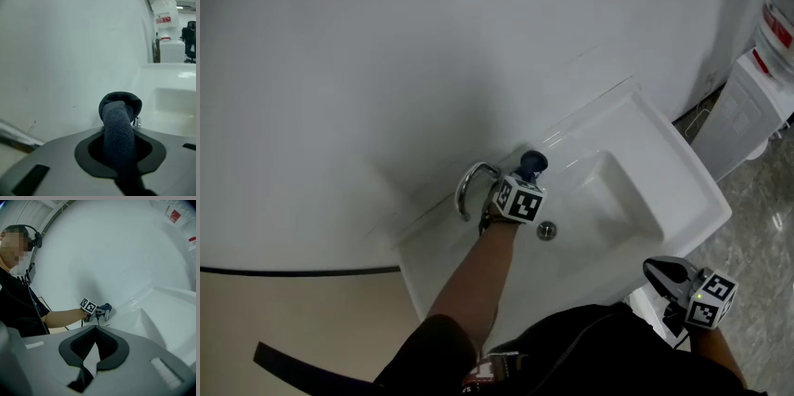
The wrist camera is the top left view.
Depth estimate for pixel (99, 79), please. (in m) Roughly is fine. 0.20 metres
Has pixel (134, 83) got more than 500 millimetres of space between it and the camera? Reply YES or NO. NO
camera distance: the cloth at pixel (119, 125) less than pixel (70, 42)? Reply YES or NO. YES
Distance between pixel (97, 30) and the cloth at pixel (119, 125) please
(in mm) 254 millimetres
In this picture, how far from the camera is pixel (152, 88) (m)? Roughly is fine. 0.23 metres
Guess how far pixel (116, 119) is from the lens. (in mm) 76 millimetres
